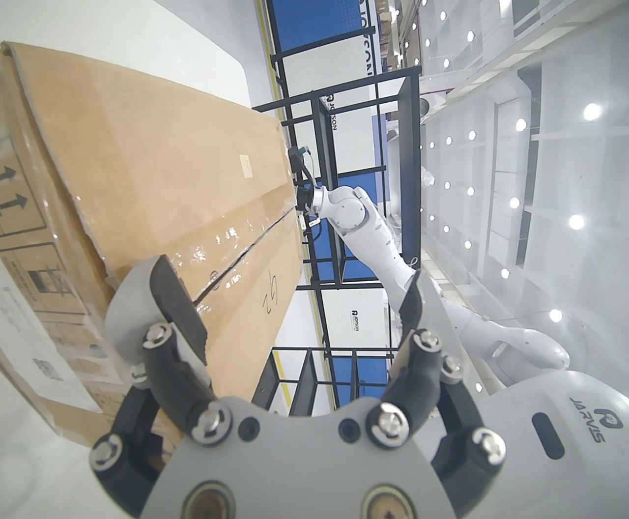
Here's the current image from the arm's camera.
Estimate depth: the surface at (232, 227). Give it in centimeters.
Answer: 18.3 cm
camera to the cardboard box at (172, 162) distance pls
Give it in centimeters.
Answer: 12.7 cm
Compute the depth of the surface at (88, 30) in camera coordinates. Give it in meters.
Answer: 0.214 m
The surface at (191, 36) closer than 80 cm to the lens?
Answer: yes
